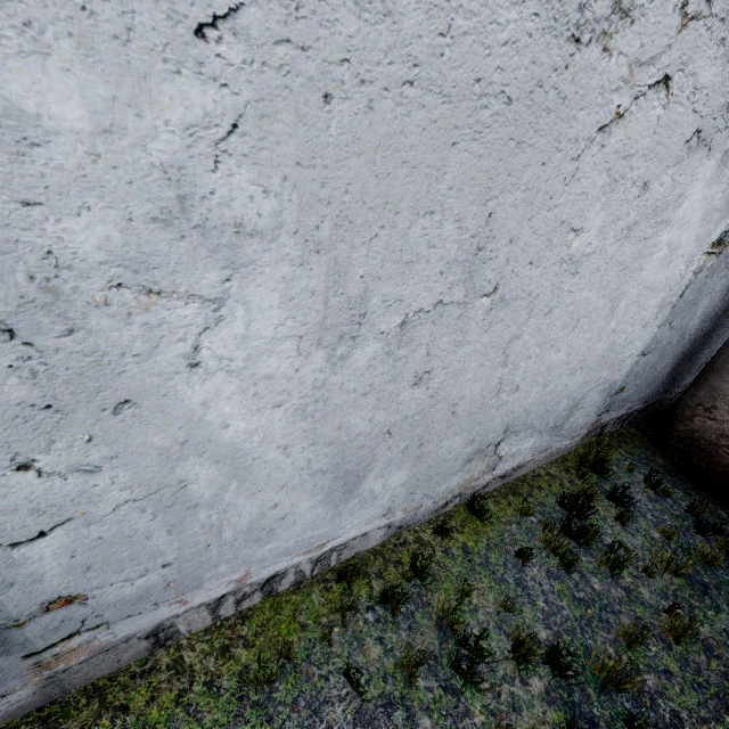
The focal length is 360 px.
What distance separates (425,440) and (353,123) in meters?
3.03

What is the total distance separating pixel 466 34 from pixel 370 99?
2.02 feet

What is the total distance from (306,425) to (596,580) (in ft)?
15.9

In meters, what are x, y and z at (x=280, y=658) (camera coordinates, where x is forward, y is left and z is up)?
(3.66, 0.84, -2.96)

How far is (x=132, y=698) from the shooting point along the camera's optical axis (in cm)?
325

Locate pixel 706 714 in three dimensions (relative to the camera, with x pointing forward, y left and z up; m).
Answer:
(3.90, -3.66, -3.74)

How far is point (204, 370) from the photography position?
2.14 meters

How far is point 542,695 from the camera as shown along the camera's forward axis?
3787 millimetres

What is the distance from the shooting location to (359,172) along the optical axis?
6.44 feet

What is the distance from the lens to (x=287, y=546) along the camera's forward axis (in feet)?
12.2

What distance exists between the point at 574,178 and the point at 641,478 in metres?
6.45

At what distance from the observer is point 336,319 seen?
2432mm

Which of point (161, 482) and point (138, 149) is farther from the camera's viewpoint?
point (161, 482)

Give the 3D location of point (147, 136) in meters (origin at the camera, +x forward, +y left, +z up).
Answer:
(1.45, 0.86, 0.91)

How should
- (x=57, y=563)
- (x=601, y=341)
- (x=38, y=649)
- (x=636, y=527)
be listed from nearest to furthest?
(x=57, y=563)
(x=38, y=649)
(x=601, y=341)
(x=636, y=527)

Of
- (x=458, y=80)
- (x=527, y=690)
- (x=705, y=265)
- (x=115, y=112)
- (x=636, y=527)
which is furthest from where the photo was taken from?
(x=636, y=527)

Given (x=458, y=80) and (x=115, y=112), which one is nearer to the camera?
(x=115, y=112)

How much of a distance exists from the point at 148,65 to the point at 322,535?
13.1ft

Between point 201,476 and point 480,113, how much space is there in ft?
9.69

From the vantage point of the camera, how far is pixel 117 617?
2.98m

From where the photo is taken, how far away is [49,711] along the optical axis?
122 inches

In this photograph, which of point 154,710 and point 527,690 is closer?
point 154,710

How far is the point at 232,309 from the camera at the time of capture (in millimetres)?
2025
